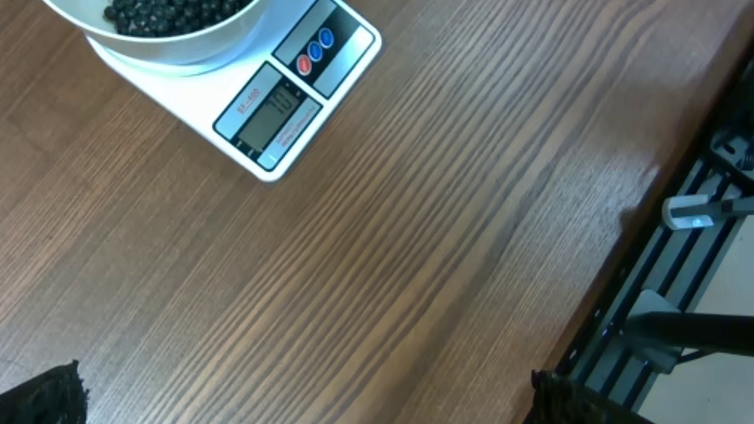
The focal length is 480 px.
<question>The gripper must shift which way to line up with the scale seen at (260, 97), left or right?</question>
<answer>left</answer>
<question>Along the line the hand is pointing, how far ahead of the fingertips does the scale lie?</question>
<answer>29.2 cm</answer>
